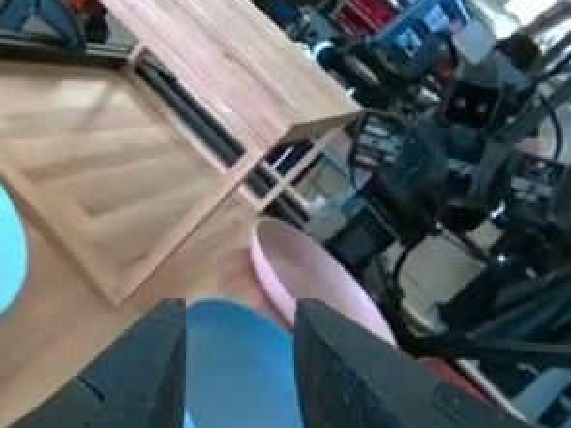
* **sensor-to-point (150,256) distance:** 39.0 cm
* **dist point (95,384) to point (24,186):** 38.1 cm
* **lens-to-point (221,4) distance:** 51.1 cm
* **Distance (point (221,4), point (12,20)):** 26.9 cm
* **point (95,384) distance from viewpoint:** 7.0 cm
* **camera range to point (12,20):** 63.3 cm
* **more distant: point (521,248) or point (328,122):** Point (521,248)
* **depth reading for point (24,186):** 41.4 cm
